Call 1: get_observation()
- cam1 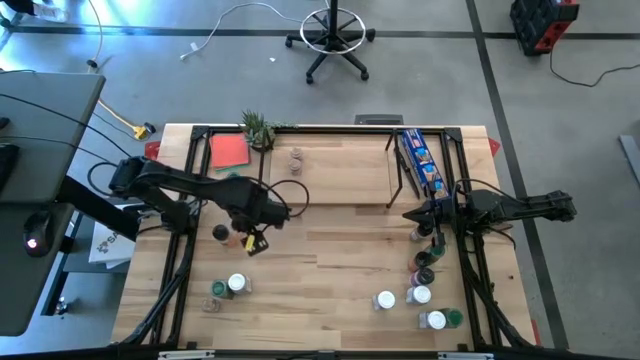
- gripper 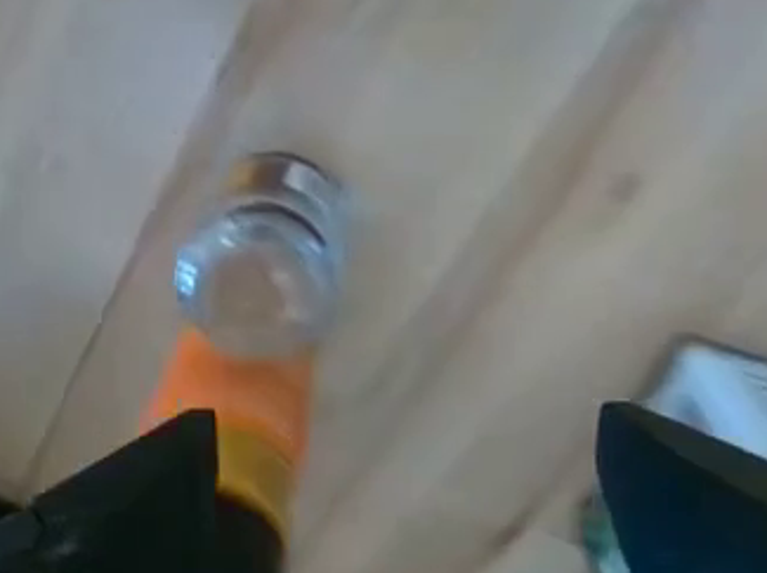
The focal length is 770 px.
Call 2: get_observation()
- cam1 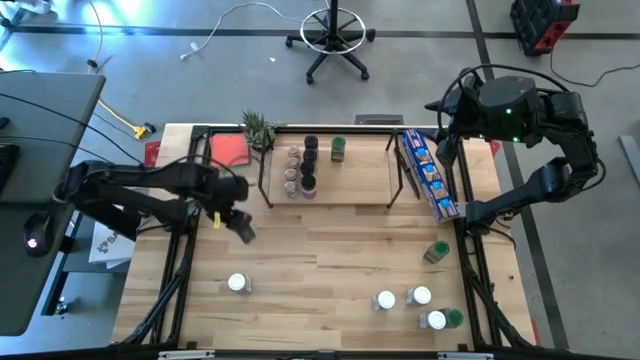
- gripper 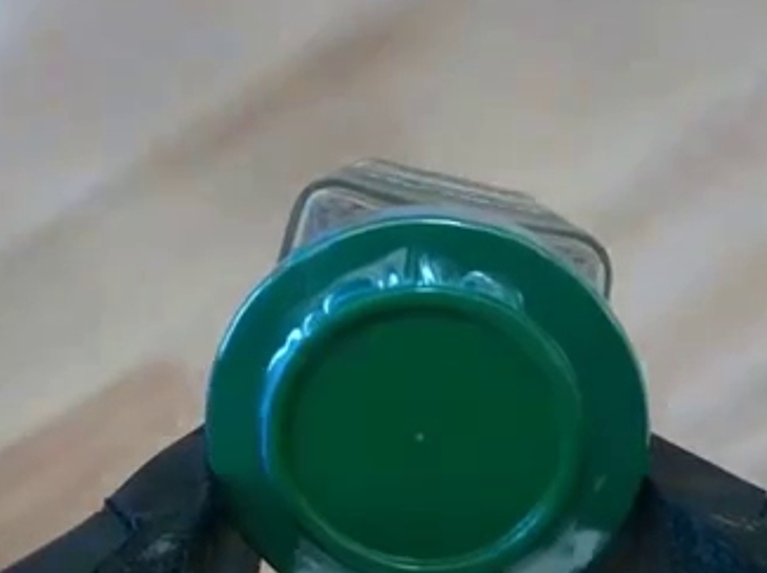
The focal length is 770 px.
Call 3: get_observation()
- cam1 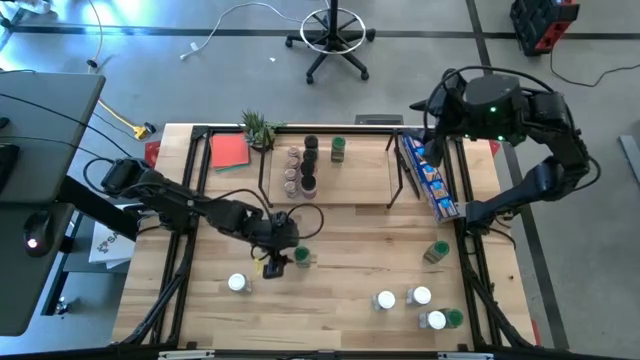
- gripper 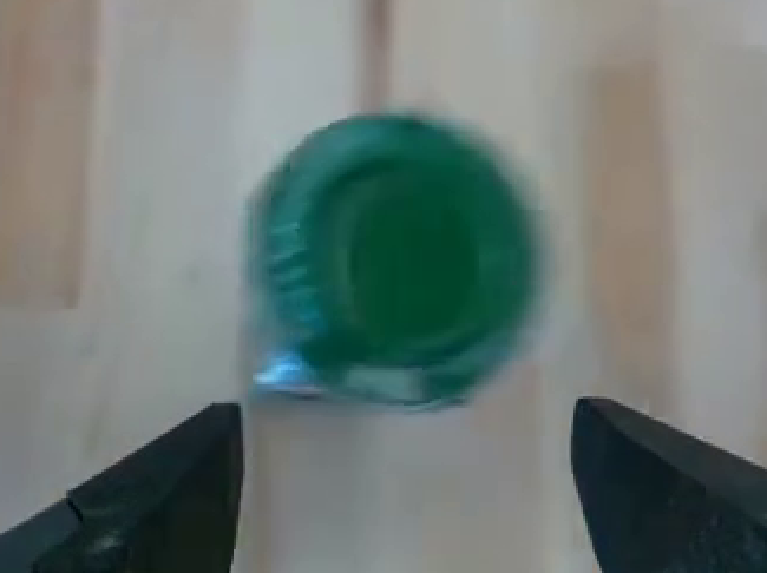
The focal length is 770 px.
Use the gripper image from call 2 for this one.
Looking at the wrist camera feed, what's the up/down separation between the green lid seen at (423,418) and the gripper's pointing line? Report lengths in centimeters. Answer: 1.9 cm up
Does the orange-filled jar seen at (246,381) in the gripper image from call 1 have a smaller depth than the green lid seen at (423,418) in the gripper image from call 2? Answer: No
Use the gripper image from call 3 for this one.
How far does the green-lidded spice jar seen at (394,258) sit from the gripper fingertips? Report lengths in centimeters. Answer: 2.5 cm
